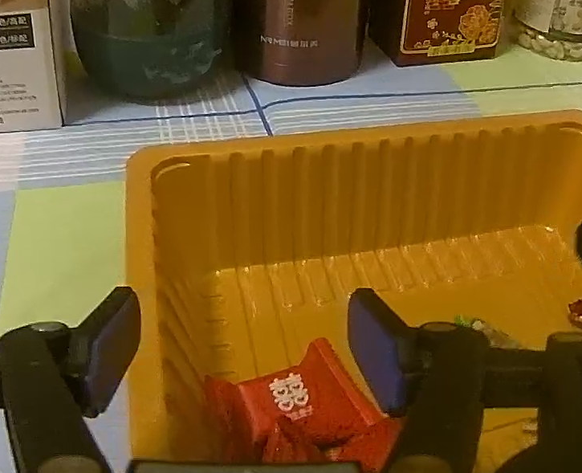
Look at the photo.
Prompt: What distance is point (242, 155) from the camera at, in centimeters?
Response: 28.9

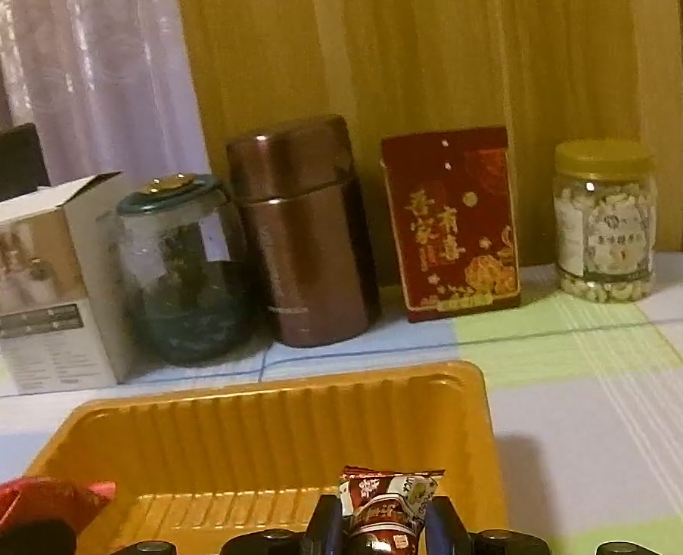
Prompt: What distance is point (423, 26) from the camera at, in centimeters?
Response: 50.5

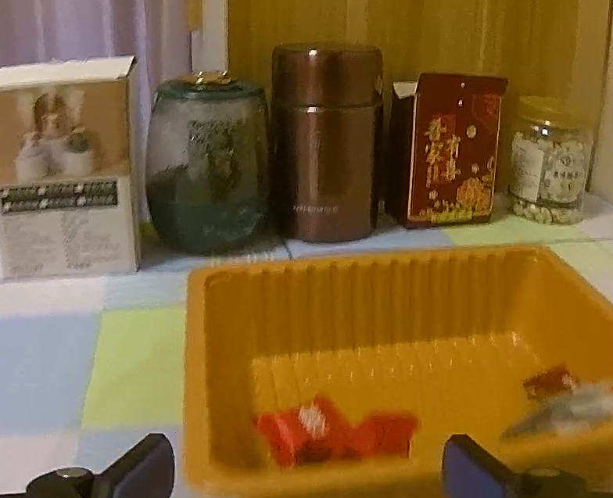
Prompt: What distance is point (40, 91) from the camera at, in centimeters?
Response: 44.0

